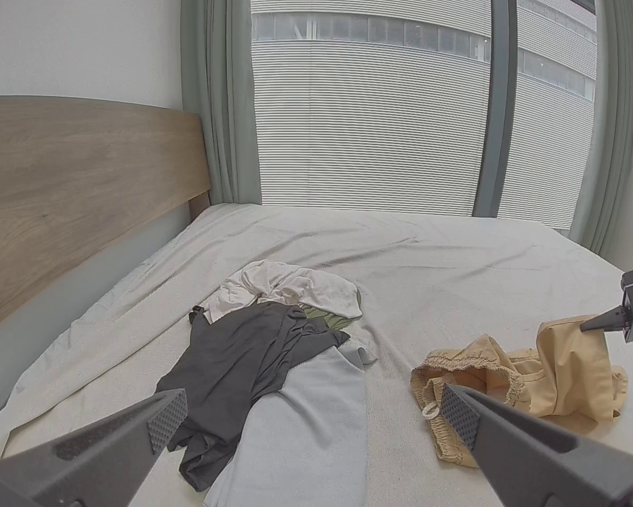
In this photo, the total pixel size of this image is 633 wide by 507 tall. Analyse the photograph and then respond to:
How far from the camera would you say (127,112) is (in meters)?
0.673

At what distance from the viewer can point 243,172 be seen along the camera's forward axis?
1338 mm

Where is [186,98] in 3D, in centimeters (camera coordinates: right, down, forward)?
(-64.0, -77.3, 116.8)

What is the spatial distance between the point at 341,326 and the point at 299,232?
544 mm

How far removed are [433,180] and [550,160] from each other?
2.674 feet

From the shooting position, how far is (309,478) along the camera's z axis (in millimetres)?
254

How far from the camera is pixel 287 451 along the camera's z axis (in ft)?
0.930

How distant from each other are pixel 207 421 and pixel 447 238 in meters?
1.030

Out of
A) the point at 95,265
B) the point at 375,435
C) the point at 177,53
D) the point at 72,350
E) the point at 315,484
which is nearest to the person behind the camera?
the point at 315,484

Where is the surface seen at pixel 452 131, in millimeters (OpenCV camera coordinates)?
(786, -697, 1403)

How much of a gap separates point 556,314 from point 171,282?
1008 mm

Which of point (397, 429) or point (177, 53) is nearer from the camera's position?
point (397, 429)

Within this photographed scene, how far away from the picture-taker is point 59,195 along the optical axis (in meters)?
0.449

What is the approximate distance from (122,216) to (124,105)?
34.3cm

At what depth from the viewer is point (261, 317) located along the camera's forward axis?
0.481 meters

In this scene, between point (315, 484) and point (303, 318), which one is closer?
point (315, 484)

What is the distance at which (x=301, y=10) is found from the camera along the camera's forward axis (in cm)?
114.7

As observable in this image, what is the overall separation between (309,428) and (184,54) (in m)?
1.556

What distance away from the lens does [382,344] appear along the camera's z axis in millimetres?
495

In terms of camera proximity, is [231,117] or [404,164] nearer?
[231,117]

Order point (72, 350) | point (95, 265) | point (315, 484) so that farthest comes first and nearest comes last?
1. point (95, 265)
2. point (72, 350)
3. point (315, 484)

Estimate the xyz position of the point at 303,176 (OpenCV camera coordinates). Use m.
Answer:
(-0.070, -0.425, 1.471)

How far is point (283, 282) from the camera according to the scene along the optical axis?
0.597 m
